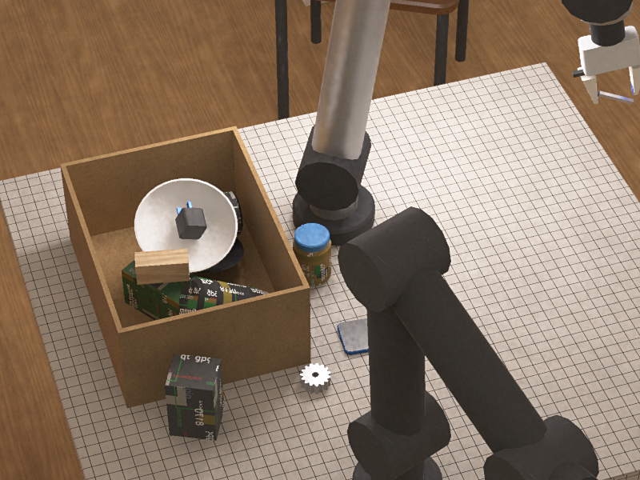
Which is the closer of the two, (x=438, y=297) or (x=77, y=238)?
(x=438, y=297)

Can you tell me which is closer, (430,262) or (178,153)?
(430,262)

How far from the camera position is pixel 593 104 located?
470.7cm

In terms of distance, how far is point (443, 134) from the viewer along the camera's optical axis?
132.87 inches

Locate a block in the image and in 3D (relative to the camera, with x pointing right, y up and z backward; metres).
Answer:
(162, 266), at (-0.246, -0.042, -2.925)

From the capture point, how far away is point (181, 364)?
282.2cm

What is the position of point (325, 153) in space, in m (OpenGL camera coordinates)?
(0.009, 0.142, -3.067)

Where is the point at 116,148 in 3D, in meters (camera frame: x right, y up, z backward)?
(-0.499, 0.224, -4.597)

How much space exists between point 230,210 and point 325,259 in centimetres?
17.5

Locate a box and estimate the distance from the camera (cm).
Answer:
[194, 397], 279.9 cm

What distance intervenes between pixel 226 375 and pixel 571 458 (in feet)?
2.333

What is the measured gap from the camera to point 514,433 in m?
2.408

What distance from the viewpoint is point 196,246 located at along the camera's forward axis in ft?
9.964

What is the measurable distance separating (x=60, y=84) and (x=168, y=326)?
6.804 feet

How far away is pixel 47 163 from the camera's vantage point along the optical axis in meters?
4.558

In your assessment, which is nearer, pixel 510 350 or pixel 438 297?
pixel 438 297

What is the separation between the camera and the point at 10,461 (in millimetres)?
3889

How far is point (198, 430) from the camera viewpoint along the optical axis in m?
2.853

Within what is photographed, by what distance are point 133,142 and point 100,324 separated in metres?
1.641
